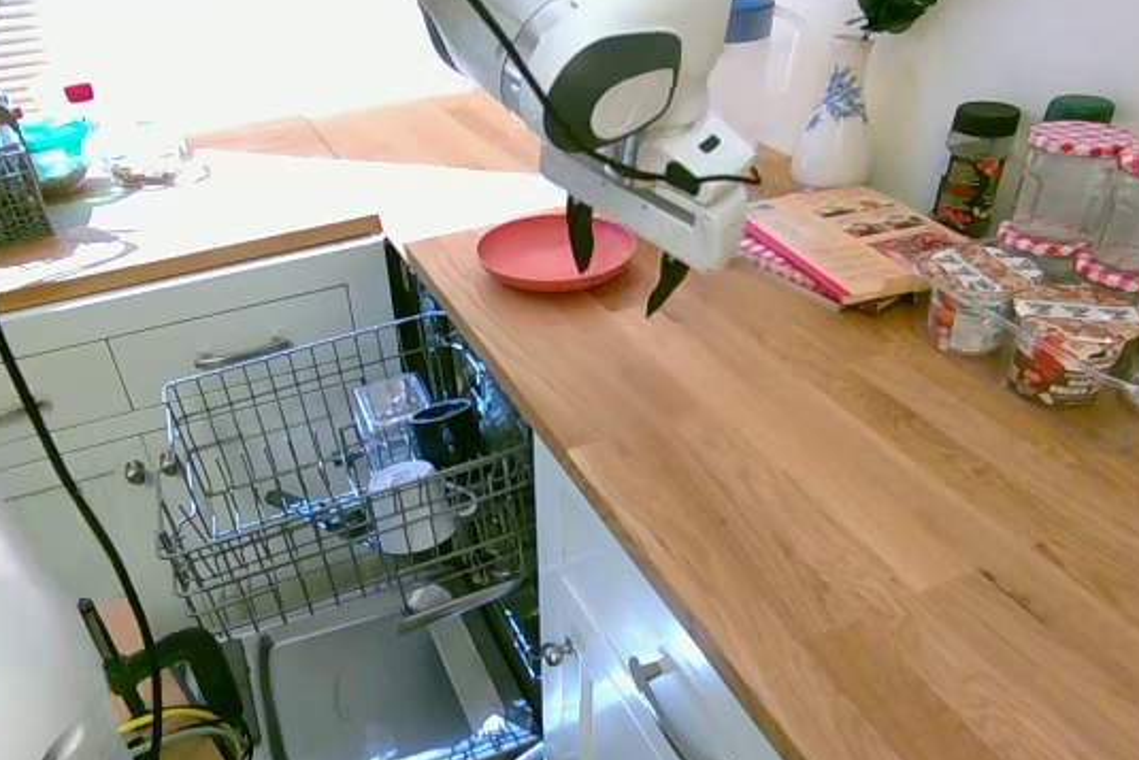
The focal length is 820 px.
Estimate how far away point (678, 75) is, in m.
0.550
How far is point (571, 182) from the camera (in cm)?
73.4
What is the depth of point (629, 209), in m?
0.702
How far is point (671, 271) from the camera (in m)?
0.718
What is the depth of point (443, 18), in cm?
56.9
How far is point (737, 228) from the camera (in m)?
0.651
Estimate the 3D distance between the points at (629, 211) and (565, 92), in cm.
20.3
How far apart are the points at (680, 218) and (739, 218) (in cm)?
4.7
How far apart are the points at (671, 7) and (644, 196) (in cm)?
17.7
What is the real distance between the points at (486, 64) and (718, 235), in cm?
22.1
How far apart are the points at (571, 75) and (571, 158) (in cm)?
20.8
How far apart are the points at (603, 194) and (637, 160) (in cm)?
8.5
